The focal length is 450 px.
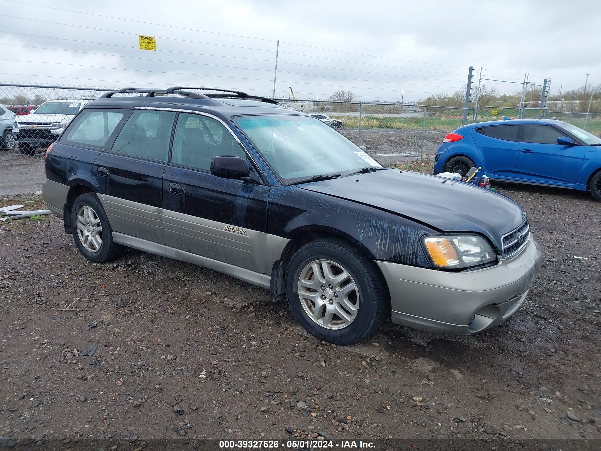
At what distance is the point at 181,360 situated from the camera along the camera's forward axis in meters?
3.10

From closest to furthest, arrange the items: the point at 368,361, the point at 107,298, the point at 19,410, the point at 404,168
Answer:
the point at 19,410, the point at 368,361, the point at 107,298, the point at 404,168

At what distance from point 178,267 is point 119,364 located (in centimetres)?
182

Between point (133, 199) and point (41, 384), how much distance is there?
6.12 feet

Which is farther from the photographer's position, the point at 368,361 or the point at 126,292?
the point at 126,292

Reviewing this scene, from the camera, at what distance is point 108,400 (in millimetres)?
2668

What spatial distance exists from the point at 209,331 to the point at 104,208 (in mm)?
1896

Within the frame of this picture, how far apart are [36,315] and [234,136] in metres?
2.19

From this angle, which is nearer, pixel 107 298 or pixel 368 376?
pixel 368 376

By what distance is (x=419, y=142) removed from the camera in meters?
14.1

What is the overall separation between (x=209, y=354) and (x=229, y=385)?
404mm

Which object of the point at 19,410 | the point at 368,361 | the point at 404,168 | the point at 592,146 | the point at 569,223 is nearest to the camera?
the point at 19,410

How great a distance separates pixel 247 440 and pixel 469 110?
14.8 metres

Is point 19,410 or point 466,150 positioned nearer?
point 19,410

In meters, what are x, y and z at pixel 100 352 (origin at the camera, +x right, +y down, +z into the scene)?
(-1.41, 0.89, 3.18)

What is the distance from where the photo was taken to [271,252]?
11.3 feet

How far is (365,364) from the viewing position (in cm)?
307

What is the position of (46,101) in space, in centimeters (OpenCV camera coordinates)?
(-775, -378, 1381)

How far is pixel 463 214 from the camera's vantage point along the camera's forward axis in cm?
310

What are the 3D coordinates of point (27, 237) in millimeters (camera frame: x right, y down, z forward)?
(-3404, 156, 5648)

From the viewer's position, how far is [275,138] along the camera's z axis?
3840mm

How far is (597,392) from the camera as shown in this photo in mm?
2787

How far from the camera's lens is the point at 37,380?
2850 millimetres
